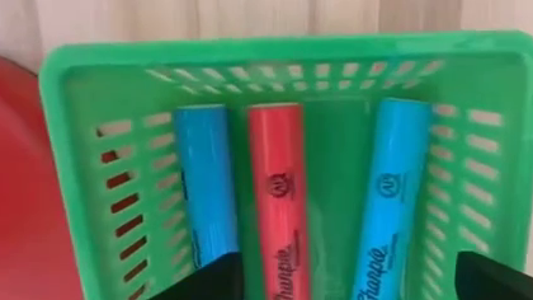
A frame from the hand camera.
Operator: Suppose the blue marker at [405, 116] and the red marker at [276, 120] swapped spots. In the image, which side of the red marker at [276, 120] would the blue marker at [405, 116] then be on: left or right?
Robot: left
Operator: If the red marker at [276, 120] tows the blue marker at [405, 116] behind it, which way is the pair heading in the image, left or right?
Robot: left
